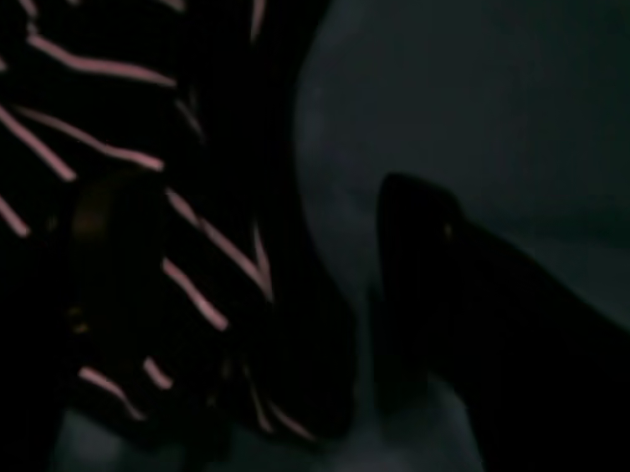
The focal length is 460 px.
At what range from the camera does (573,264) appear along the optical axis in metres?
0.145

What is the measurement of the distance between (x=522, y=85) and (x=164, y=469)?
0.192 metres

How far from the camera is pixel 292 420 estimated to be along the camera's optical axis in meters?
0.146

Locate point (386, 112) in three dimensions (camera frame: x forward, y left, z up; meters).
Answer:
(0.158, -0.024, 0.042)

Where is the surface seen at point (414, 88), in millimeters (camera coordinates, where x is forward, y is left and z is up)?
(156, -32, 49)

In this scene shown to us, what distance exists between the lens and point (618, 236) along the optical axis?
143 mm

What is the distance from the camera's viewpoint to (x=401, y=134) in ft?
0.514

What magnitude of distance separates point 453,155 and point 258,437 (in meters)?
0.122

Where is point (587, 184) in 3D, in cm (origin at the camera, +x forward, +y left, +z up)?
(14.4, -8.0, 1.6)

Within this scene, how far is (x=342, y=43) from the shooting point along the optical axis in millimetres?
161

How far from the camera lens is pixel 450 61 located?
0.153m

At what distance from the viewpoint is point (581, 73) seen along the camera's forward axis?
145 millimetres

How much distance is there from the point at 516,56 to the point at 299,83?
2.76 inches

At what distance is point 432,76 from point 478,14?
2.3 centimetres

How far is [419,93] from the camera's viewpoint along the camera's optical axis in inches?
6.12

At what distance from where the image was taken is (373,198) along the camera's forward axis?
160mm

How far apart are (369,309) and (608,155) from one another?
0.279 feet
